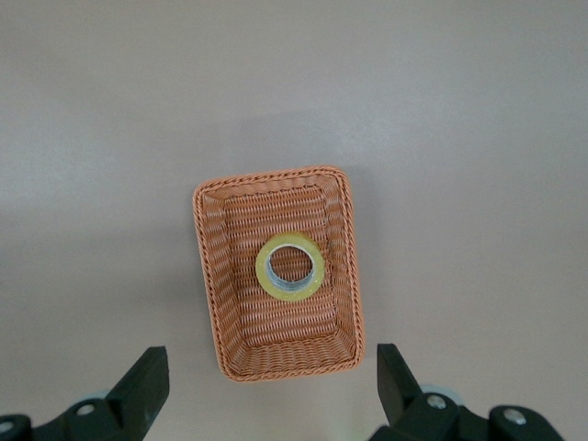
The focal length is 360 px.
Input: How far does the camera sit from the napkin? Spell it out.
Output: napkin not found
Input: Locate the reddish-brown basket with one point.
Output: (x=207, y=276)
